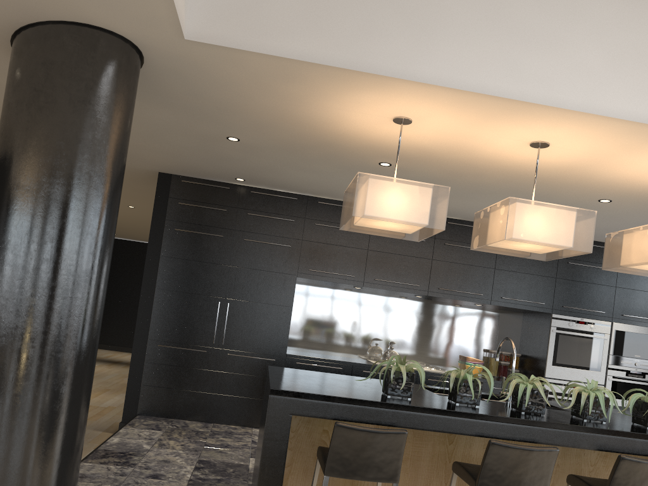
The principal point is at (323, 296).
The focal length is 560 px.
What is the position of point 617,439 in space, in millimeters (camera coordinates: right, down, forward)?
(1561, 759, 2967)

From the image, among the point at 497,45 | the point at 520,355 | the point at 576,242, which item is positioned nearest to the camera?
the point at 497,45

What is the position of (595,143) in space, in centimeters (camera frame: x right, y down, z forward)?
(166, -94, 343)

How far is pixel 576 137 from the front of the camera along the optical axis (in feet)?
11.0

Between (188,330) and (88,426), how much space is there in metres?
1.47

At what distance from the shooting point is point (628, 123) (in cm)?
307

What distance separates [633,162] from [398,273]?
9.01ft

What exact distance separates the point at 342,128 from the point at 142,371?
3.38m

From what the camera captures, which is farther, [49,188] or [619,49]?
[619,49]

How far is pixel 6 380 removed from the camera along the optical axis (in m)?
2.71

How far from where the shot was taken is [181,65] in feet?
10.2

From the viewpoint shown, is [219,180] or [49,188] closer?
[49,188]

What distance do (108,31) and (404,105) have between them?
162 cm

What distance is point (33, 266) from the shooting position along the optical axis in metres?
2.72

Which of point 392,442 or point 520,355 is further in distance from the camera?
point 520,355

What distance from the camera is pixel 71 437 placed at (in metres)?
2.83

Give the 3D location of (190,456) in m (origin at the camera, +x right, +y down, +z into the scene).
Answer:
(-1.06, 1.27, 4.44)

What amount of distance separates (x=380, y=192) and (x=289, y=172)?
2126 millimetres

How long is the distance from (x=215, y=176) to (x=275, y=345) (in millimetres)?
1842

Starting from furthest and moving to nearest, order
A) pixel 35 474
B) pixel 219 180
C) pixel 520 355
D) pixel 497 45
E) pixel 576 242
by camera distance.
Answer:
pixel 520 355
pixel 219 180
pixel 576 242
pixel 497 45
pixel 35 474

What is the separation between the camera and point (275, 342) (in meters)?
5.87

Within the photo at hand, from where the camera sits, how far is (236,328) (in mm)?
5829

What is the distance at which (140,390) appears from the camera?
5726 millimetres
